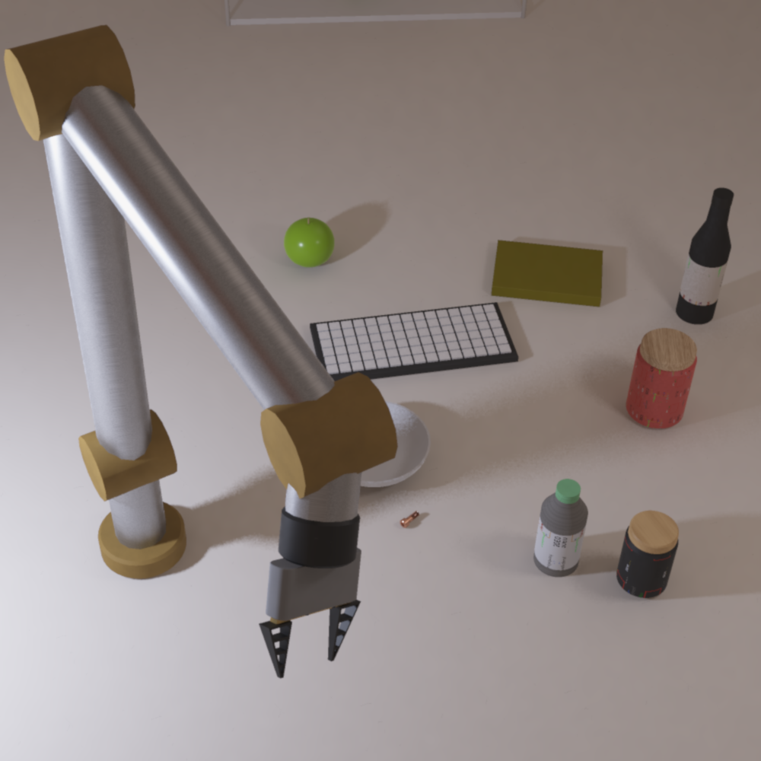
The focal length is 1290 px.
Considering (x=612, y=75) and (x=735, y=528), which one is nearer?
(x=735, y=528)

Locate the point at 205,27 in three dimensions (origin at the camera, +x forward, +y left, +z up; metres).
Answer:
(2.688, 0.365, 0.739)

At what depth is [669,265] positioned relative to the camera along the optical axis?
2.139 meters

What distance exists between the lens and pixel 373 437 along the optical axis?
1114 millimetres

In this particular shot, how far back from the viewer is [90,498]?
175.2cm

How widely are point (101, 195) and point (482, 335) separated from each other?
85.3 centimetres

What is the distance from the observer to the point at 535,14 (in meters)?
2.751

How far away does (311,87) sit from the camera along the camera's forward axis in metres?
2.524

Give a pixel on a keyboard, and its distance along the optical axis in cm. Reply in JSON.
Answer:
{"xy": [414, 342], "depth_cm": 196.6}

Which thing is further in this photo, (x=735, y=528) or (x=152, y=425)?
(x=735, y=528)

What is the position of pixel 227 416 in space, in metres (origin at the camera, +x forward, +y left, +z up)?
(1.868, 0.223, -0.053)

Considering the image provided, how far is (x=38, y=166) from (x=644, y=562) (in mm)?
1336

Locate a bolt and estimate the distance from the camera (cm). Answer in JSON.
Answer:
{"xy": [409, 519], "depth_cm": 172.2}

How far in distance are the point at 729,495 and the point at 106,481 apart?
84.6 centimetres

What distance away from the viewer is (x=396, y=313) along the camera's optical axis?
2017mm

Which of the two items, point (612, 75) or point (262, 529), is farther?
point (612, 75)

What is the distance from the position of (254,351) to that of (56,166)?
286 millimetres

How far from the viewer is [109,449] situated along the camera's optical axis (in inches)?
59.74

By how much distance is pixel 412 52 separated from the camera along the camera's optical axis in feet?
8.619
